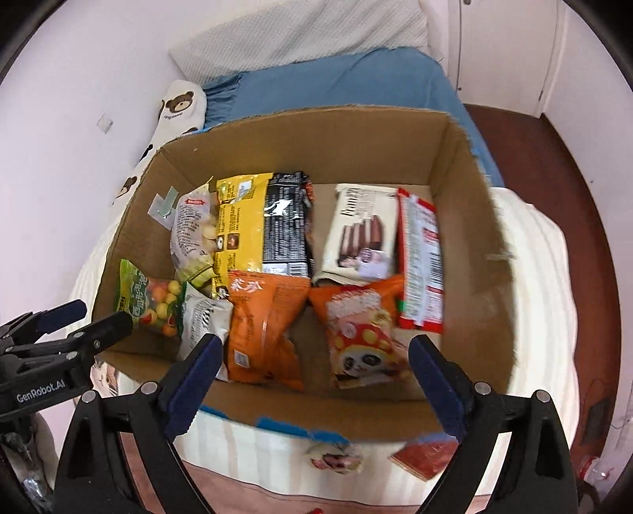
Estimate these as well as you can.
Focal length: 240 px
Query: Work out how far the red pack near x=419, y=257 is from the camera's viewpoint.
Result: 212 millimeters.
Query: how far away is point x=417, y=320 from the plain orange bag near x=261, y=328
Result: 135 millimeters.
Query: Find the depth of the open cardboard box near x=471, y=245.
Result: 169 millimeters.
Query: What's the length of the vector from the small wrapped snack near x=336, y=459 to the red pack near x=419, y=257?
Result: 214 millimeters.
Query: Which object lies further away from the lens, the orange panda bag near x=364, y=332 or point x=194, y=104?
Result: Point x=194, y=104.
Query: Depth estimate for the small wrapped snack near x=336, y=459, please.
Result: 185 millimeters.
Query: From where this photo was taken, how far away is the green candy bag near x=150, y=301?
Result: 212 millimeters.
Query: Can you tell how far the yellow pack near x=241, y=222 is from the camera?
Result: 240 millimeters.
